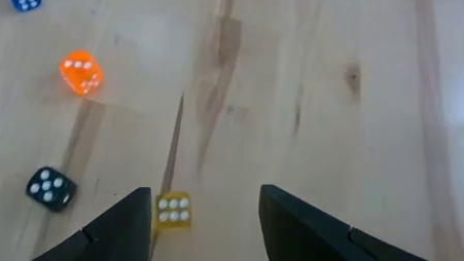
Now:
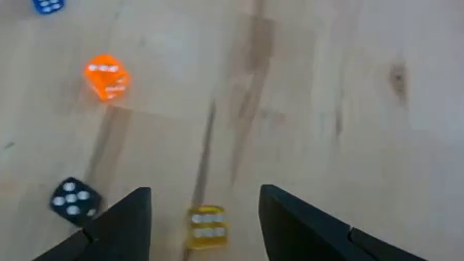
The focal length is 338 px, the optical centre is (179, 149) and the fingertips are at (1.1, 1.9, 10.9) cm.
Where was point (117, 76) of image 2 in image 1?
[92, 72]
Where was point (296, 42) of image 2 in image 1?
[261, 42]
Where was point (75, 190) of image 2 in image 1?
[50, 178]
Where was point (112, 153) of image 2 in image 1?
[86, 144]
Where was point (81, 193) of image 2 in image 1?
[56, 181]
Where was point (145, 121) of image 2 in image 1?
[118, 115]
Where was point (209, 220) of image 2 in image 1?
[174, 205]
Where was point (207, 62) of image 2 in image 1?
[177, 59]
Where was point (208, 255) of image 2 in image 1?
[173, 237]
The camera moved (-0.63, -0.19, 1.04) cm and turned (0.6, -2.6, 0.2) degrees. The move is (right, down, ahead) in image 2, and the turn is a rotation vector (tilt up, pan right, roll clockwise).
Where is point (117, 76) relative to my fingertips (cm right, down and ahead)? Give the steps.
Match in image 1: (92, 72)
Lens distortion: small
With the camera's turn undone = (92, 72) rotated by (-0.6, 2.6, -0.2) degrees = (108, 77)
Shift in x = 108 - 117 = -9 px, too small to triangulate
Depth by eye ≈ 13.6 cm
Right of the camera = (x - centre x) * depth / focal length = (117 - 179) * 13.6 / 338 = -2.5 cm
Down from the camera = (y - centre y) * depth / focal length = (76 - 149) * 13.6 / 338 = -2.9 cm
Offset = (right, down, depth) - fingertips = (-2.5, -2.9, 13.6) - (1.1, 1.9, 10.9) = (-3.6, -4.8, 2.7) cm
Between the fingers? no
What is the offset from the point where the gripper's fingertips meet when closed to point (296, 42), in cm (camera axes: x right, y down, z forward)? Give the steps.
Match in image 1: (261, 42)
Lens distortion: small
With the camera's turn undone = (261, 42) rotated by (-0.6, 2.6, -0.2) degrees = (277, 44)
Shift in x = 277 - 296 = -19 px
Pixels from centre = 277 - 179 = 98 px
Depth = (focal length * move right - pixels from centre * move ahead) / shift = (338 * (-0.63) - 98 * 1.04) / (-19) = (-212.94 - 101.92) / (-19) = -314.86 / (-19) = 16.6 cm
Right of the camera = (x - centre x) * depth / focal length = (296 - 179) * 16.6 / 338 = 5.7 cm
Down from the camera = (y - centre y) * depth / focal length = (42 - 149) * 16.6 / 338 = -5.3 cm
Offset = (right, down, depth) - fingertips = (5.7, -5.3, 16.6) - (1.1, 1.9, 10.9) = (4.6, -7.2, 5.7) cm
Between the fingers? no
